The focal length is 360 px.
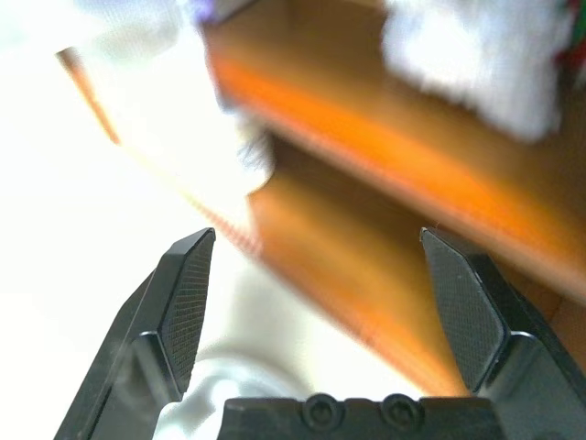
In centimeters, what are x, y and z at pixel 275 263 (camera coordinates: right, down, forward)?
(-1.2, 3.9, 31.9)

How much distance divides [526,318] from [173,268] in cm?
7.4

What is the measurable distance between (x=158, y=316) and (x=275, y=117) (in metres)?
0.125

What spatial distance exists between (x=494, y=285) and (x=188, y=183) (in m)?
0.307

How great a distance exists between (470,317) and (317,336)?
210 millimetres

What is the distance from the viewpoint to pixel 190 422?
250mm

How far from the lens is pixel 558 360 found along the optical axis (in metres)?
0.063

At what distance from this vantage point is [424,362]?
240 mm

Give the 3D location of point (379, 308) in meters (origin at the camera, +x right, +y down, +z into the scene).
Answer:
(0.067, 0.065, 0.263)

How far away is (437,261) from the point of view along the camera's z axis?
0.101 metres

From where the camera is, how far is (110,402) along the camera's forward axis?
0.061m

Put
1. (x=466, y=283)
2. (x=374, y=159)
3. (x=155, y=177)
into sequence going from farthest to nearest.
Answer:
(x=155, y=177)
(x=374, y=159)
(x=466, y=283)

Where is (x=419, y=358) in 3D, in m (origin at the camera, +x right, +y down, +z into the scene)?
(0.089, 0.094, 0.242)

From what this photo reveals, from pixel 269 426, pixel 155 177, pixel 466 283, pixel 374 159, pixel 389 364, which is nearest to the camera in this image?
pixel 269 426

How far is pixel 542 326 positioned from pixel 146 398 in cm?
7.8

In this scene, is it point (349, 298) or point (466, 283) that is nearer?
point (466, 283)

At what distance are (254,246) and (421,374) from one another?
0.555 ft

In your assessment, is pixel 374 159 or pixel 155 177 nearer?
pixel 374 159

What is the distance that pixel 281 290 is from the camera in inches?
11.99

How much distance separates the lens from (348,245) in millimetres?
297

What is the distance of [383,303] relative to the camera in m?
0.265

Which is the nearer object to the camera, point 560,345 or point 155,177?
point 560,345

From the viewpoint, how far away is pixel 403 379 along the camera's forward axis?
0.254 meters
